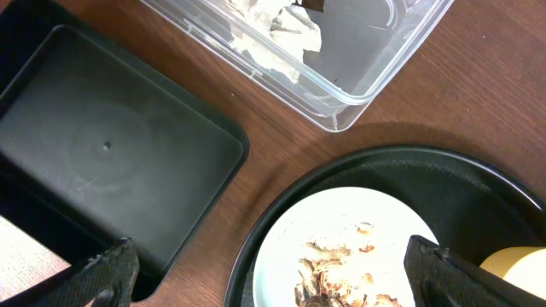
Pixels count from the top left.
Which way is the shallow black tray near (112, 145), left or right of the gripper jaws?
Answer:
left
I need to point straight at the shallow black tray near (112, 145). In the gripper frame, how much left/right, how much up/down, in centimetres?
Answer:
17.0 centimetres left / 4.6 centimetres down
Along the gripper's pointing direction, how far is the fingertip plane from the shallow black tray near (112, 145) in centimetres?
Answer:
19.3 centimetres
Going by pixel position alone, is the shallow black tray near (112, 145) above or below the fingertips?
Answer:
above
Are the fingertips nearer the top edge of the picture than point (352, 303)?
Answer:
yes
